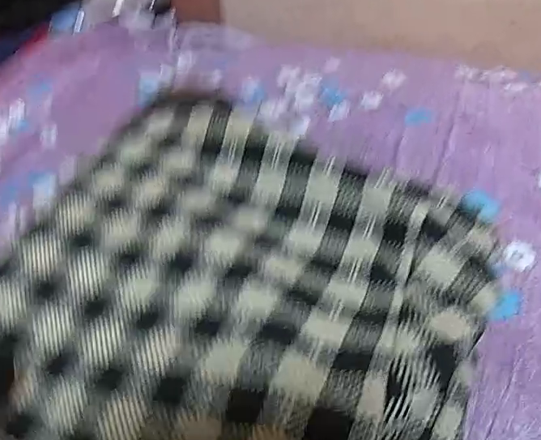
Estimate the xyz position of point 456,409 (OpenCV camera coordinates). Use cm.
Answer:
(5.8, 5.6, 13.8)

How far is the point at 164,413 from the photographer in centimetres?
14.2

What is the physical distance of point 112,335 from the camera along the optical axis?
0.578 ft

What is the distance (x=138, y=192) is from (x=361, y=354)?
5.63 inches

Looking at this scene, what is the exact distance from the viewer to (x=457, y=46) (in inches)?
20.54

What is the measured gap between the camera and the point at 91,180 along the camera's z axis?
24.8 cm

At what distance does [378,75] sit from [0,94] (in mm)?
437

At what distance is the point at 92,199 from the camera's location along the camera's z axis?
236 millimetres

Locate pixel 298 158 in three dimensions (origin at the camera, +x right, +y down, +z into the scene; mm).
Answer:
(13, -30, 242)

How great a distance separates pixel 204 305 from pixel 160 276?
0.028 m

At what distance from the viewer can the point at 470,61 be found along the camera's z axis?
0.505 metres

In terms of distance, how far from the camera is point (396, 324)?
16.4cm

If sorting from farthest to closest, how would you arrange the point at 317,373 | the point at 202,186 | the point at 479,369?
the point at 202,186, the point at 479,369, the point at 317,373

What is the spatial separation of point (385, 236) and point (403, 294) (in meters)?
0.035

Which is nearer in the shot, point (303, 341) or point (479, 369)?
point (303, 341)

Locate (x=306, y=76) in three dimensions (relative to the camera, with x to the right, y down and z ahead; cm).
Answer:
(3.3, -14.3, 47.6)

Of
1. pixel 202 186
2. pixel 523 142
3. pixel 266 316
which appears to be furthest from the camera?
pixel 523 142

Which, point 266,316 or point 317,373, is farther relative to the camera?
point 266,316

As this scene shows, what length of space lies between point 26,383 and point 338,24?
521 mm

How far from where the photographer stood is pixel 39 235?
8.46 inches

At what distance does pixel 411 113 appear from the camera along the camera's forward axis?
0.394m

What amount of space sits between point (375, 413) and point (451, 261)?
3.42 inches

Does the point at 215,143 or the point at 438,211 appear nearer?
the point at 438,211
